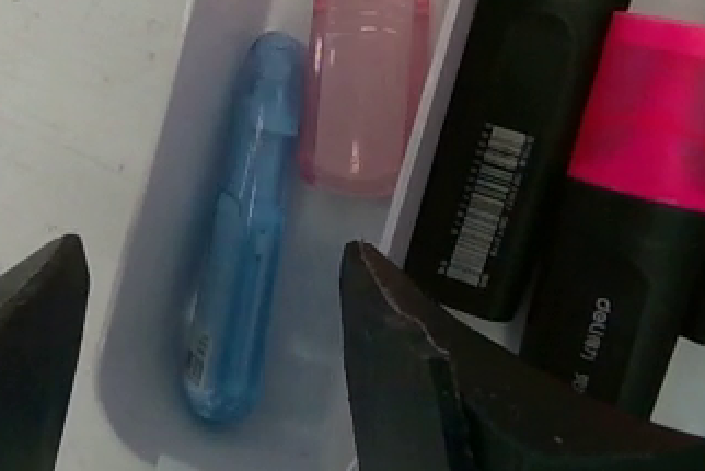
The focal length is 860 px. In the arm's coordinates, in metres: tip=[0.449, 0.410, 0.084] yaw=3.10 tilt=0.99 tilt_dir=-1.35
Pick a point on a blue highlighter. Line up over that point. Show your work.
Blue highlighter: at (226, 342)
Where the gripper would land: (284, 254)
Gap right in the image ≈ -0.011 m
Gap up in the image ≈ -0.018 m
Image right, in the arm's axes = (cos(yaw), sin(yaw)) = (cos(3.10), sin(3.10)) = (-0.999, 0.042)
Image up, in the arm's axes = (-sin(yaw), cos(yaw)) = (-0.042, -0.999)
Move = gap right · image right + gap up · image up = -0.011 · (-0.999, 0.042) + (-0.018) · (-0.042, -0.999) = (0.012, 0.018) m
New position = tip + move = (0.449, 0.410) + (0.012, 0.018) = (0.461, 0.428) m
Distance to move = √(0.012² + 0.018²) = 0.022 m
Already lined up (within 0.02 m)? 0.022 ≥ 0.02, so no
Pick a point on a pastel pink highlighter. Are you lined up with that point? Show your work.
Pastel pink highlighter: at (366, 58)
Where the gripper would land: (284, 254)
Gap right in the image ≈ 0.017 m
Gap up in the image ≈ 0.042 m
Image right, in the arm's axes = (cos(yaw), sin(yaw)) = (cos(3.10), sin(3.10)) = (-0.999, 0.042)
Image up, in the arm's axes = (-sin(yaw), cos(yaw)) = (-0.042, -0.999)
Move = gap right · image right + gap up · image up = 0.017 · (-0.999, 0.042) + 0.042 · (-0.042, -0.999) = (-0.019, -0.041) m
New position = tip + move = (0.449, 0.410) + (-0.019, -0.041) = (0.430, 0.369) m
Distance to move = √((-0.019)² + (-0.041)²) = 0.045 m
Lined up (within 0.02 m)? 0.045 ≥ 0.02, so no
